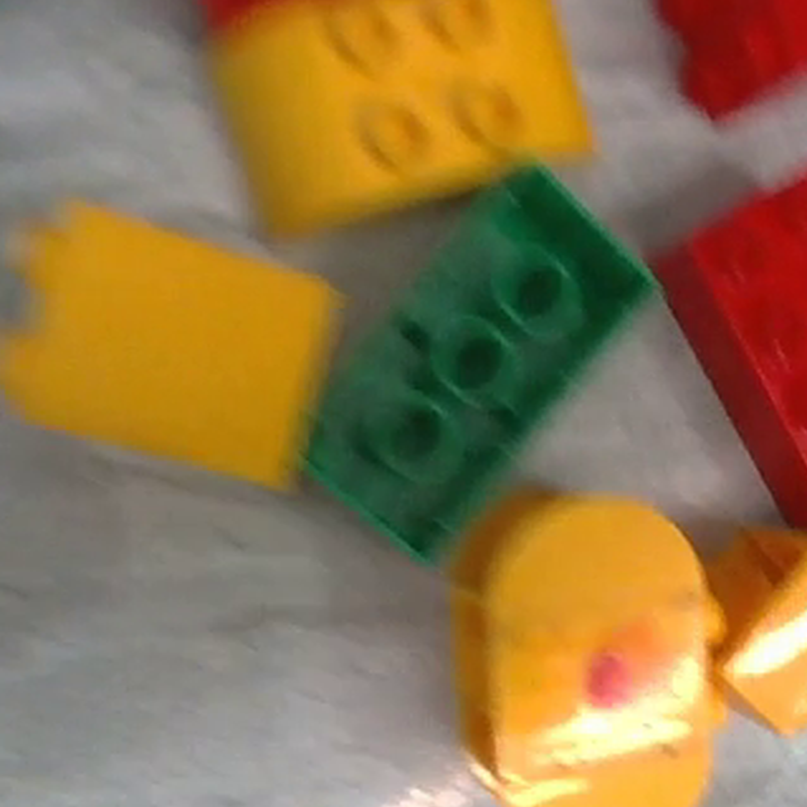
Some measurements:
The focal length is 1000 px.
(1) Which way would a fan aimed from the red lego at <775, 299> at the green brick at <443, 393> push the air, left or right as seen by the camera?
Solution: left
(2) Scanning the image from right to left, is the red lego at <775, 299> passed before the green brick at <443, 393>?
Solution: yes
